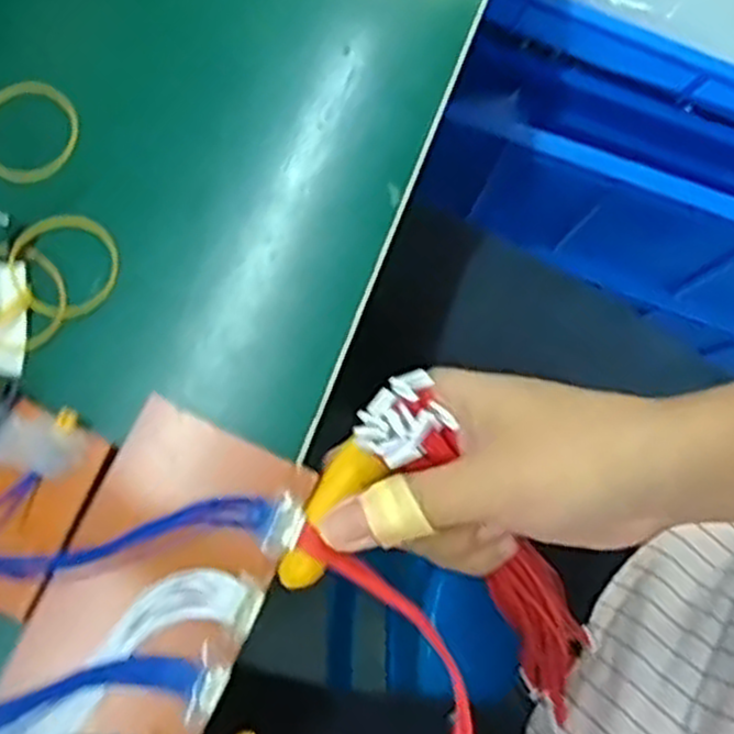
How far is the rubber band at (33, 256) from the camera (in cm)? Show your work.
Endpoints: (7, 259), (119, 259)
Real size ~ 4.7 cm
Size in the image = 119 - 7 = 112 px
Focal length ~ 840 px
Depth = focal length * real size / size in the image = 840 * 4.7 / 112 = 35.2 cm
